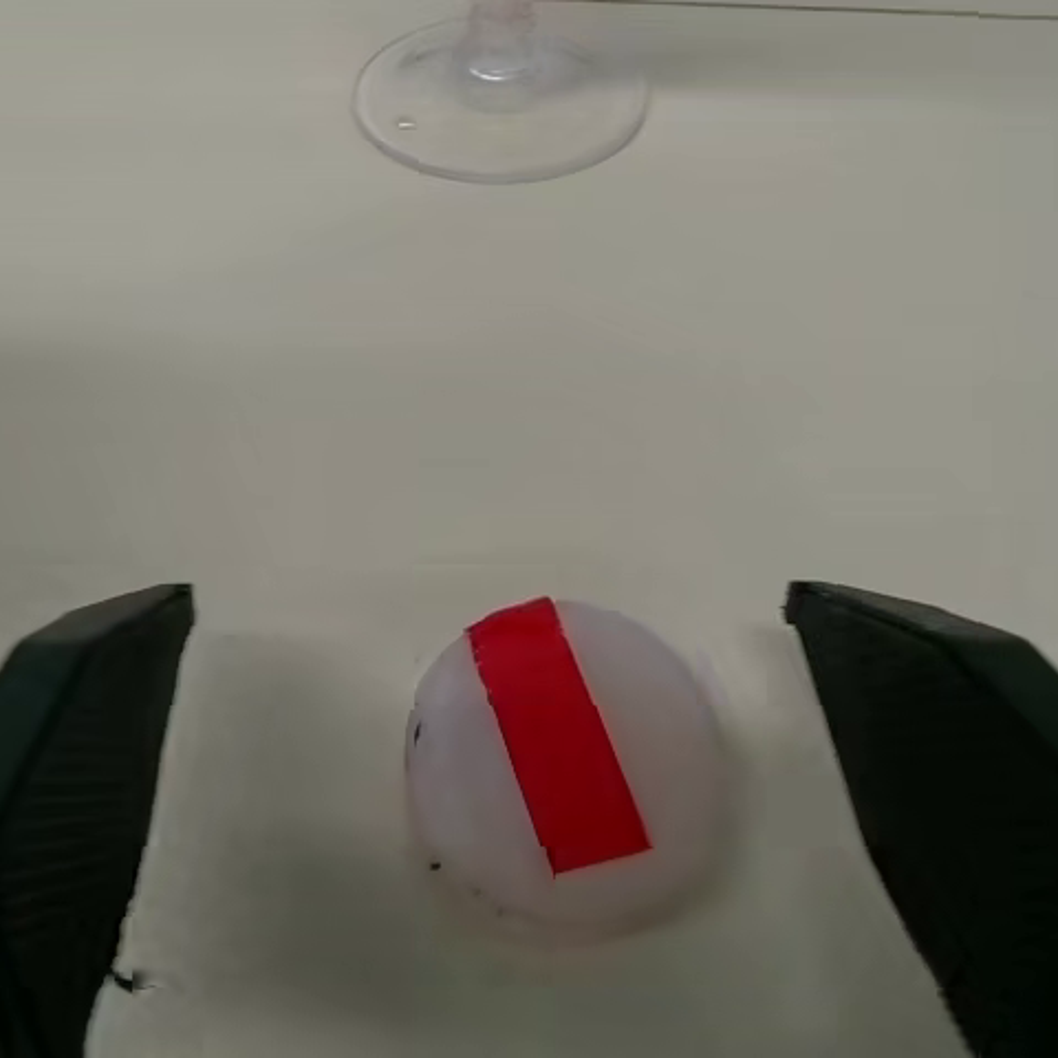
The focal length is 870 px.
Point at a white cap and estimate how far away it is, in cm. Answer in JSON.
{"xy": [567, 763], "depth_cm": 8.6}
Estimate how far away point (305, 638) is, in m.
0.113
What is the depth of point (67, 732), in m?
0.067
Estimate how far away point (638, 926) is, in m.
0.089
